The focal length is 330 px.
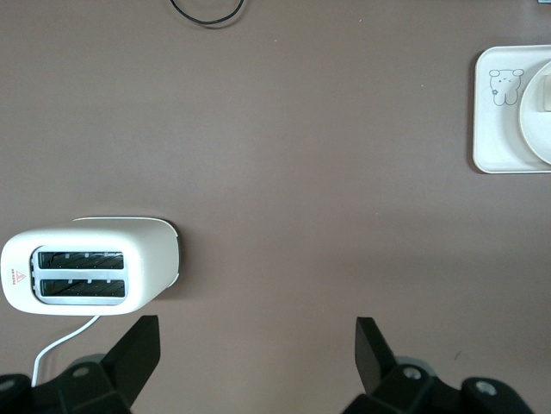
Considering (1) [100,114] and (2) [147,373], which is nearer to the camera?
(2) [147,373]

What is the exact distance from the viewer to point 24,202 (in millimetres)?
641

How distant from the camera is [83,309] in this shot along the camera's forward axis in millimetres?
494

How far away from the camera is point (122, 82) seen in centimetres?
61.6

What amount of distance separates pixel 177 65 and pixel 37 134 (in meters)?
0.301

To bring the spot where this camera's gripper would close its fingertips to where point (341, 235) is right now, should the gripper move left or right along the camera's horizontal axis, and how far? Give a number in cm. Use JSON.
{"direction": "right", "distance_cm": 12.9}

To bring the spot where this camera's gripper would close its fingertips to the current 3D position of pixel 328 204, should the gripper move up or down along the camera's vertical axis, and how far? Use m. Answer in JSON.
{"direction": "up", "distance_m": 0.073}

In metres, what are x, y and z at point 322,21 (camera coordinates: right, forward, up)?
(0.079, 0.596, 0.340)

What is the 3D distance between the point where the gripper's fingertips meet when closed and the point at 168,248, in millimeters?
455

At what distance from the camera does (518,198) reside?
0.610 m

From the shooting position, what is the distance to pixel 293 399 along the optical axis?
2.148 ft

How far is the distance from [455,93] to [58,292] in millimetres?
752

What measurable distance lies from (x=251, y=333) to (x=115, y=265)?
11.26 inches

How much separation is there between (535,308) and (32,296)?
0.865 metres

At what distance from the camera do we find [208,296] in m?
0.644

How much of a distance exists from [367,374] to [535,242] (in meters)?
0.659

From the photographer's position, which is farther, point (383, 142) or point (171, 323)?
point (171, 323)

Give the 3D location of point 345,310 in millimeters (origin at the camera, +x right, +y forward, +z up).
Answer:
(129, 637, -190)

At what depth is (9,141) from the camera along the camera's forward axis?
0.632m

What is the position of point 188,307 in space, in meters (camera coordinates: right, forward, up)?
(-0.175, 0.647, -0.188)

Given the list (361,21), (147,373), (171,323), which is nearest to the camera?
(147,373)

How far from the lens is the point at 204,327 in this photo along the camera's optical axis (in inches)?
25.56

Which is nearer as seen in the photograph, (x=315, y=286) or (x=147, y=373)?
(x=147, y=373)

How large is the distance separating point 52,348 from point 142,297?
34.4 centimetres

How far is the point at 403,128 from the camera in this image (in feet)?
1.991

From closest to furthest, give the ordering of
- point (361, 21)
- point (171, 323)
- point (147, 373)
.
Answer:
point (147, 373) → point (361, 21) → point (171, 323)

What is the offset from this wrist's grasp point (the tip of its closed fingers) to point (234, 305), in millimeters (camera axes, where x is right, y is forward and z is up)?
(-74, 479, -121)
